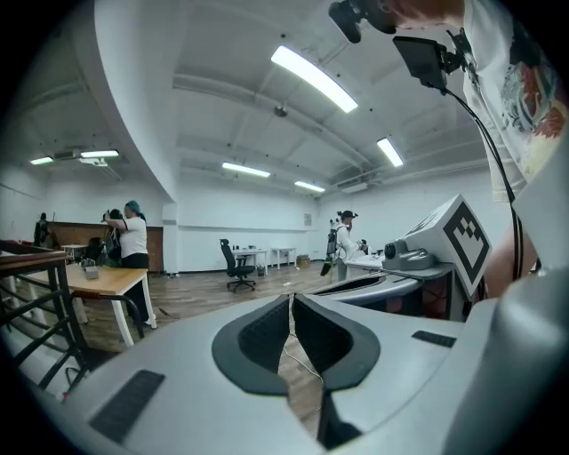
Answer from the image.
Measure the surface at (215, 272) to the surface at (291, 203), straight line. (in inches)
Approx. 162 in
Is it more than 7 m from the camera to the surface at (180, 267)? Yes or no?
No
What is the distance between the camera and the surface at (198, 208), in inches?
Approx. 156 in
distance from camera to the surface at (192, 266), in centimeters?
Approx. 380 cm
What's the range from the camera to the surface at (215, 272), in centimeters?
Approx. 418 cm
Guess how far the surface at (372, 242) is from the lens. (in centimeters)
Approx. 446 cm
